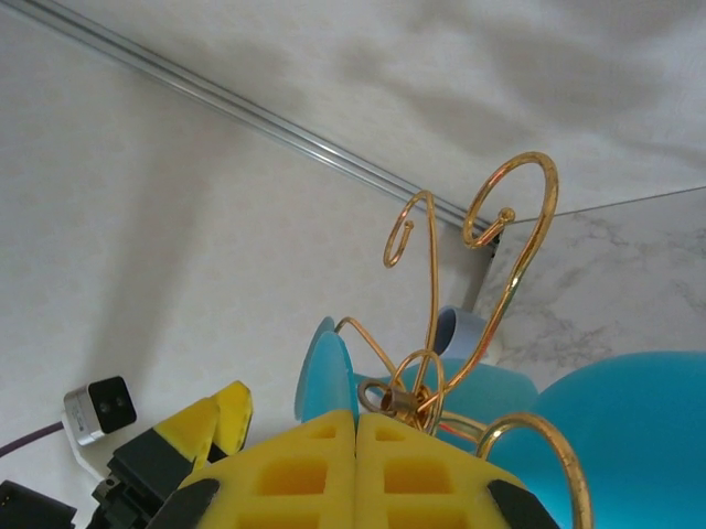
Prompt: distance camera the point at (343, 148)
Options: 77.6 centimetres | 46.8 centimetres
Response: 77.6 centimetres

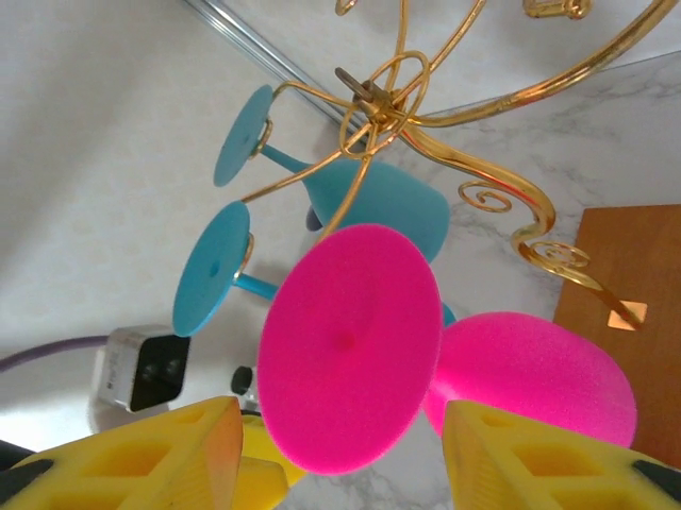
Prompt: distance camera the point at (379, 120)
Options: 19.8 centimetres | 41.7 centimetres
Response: 19.8 centimetres

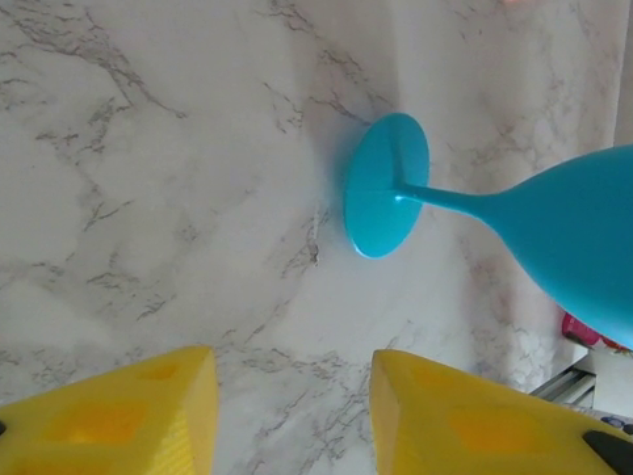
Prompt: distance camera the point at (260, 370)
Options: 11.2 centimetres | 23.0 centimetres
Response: 23.0 centimetres

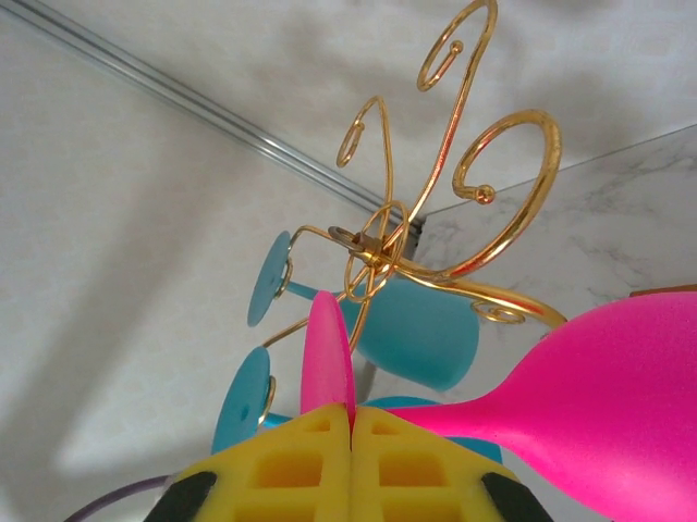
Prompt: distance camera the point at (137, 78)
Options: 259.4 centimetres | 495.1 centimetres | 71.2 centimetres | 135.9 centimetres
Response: 71.2 centimetres

